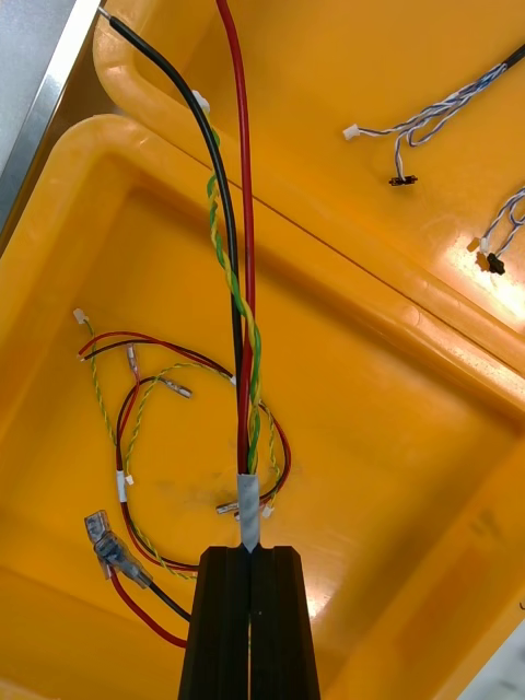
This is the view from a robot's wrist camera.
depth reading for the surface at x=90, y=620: 29.7cm
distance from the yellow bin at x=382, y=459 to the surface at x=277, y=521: 8.3cm
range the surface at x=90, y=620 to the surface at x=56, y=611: 2.4cm
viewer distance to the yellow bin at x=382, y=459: 29.2cm
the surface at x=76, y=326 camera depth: 25.5cm
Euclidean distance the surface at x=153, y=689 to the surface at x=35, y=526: 13.6cm
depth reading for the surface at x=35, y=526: 28.5cm
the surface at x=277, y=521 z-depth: 29.7cm
